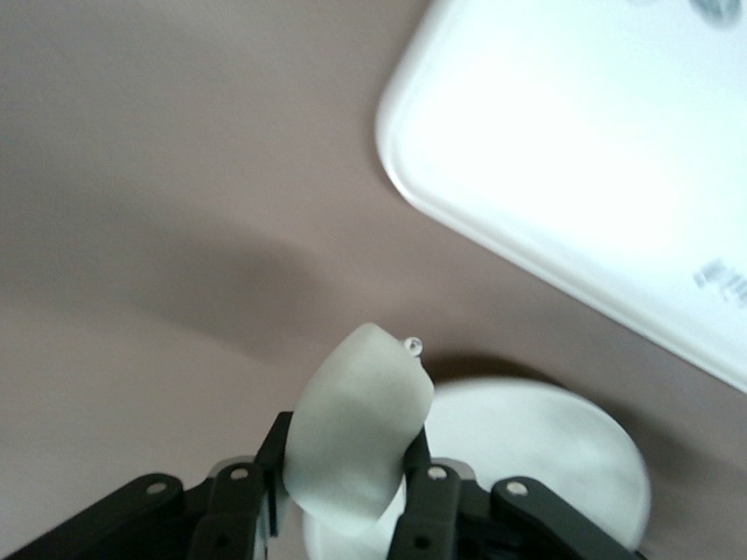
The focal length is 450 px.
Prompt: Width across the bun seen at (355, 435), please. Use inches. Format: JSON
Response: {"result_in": 1.3}

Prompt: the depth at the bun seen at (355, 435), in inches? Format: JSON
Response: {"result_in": 5.0}

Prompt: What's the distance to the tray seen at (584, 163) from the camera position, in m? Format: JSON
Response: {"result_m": 0.206}

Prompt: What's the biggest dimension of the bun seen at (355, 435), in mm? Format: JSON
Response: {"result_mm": 57}

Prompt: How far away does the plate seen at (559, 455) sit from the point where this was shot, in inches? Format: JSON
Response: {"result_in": 10.3}

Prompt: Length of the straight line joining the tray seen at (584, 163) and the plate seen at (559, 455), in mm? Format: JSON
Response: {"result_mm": 166}

